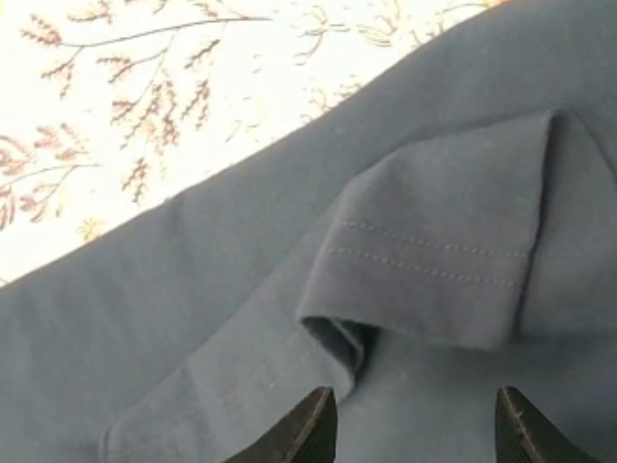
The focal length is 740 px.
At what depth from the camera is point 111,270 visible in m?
0.27

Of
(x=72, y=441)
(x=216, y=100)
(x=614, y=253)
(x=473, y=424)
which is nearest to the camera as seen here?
(x=614, y=253)

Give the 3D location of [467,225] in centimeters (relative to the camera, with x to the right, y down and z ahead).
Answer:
(3.4, -0.1, 15.7)

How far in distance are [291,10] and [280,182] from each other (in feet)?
0.15

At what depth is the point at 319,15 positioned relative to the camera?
19.9 cm

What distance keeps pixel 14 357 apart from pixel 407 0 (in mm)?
232

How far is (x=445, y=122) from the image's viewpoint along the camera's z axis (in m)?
0.17

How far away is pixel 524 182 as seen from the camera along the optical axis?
0.15 meters

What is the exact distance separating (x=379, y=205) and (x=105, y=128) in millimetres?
135

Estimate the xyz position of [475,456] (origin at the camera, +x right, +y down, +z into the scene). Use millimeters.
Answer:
(41, 56, 176)

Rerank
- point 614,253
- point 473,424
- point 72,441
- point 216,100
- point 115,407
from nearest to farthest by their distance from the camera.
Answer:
point 614,253 < point 473,424 < point 216,100 < point 115,407 < point 72,441

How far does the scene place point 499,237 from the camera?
6.05 inches

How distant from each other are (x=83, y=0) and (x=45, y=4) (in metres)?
0.02

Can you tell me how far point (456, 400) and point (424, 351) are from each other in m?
0.01

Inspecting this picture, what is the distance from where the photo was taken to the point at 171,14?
0.775 feet

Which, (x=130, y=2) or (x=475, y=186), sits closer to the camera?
(x=475, y=186)

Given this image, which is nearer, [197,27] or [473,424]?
[473,424]

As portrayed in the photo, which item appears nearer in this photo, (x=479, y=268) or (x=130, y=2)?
(x=479, y=268)

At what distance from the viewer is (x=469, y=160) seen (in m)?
0.16

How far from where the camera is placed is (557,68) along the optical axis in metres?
0.15

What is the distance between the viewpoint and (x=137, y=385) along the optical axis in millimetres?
274

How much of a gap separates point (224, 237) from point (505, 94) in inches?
4.05

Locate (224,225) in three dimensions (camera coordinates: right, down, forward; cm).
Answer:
(-2.4, -0.1, 22.7)
